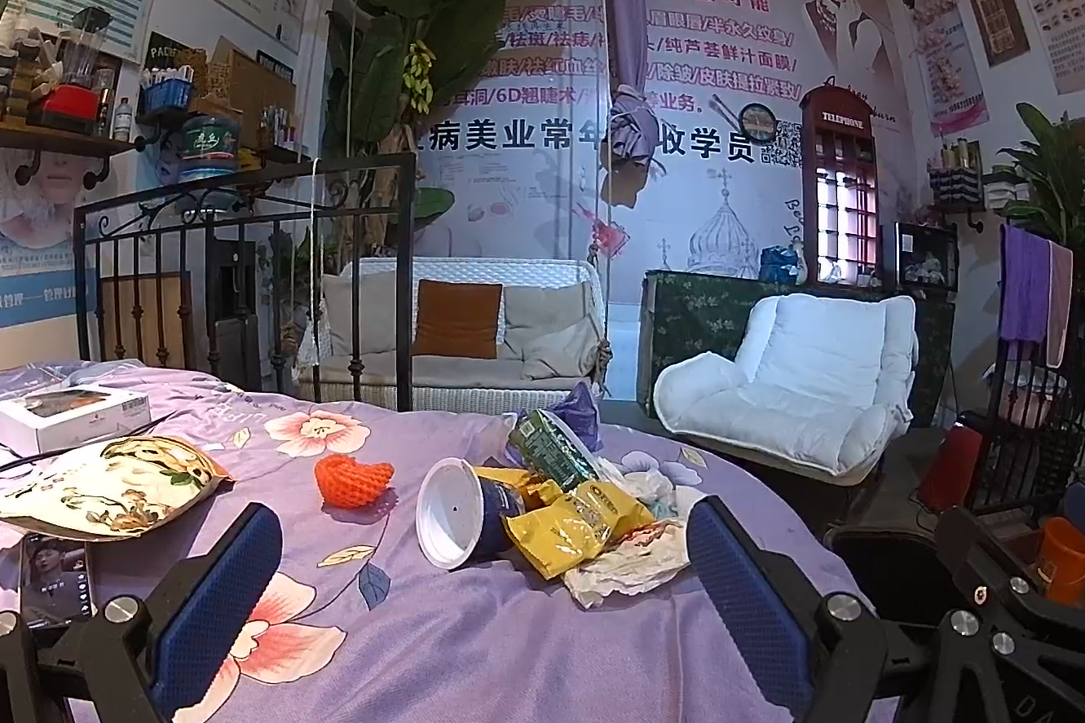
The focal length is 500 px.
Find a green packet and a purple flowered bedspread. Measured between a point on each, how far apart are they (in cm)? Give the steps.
Green packet: at (548, 445), depth ≈ 49.1 cm
Purple flowered bedspread: at (394, 703), depth ≈ 22.7 cm
Difference in the image plane ≈ 15.4 cm
Depth difference = 49.1 - 22.7 = 26.4 cm
Distance = √(difference in the image plane² + depth difference²) = √(15.4² + 26.4²) = 30.6 cm
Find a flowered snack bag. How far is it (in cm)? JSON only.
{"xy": [113, 489], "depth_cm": 33.2}
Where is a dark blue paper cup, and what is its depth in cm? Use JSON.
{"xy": [462, 508], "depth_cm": 41.2}
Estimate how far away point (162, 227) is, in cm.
128.5
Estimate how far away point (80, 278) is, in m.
1.385
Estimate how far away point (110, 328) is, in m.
1.406
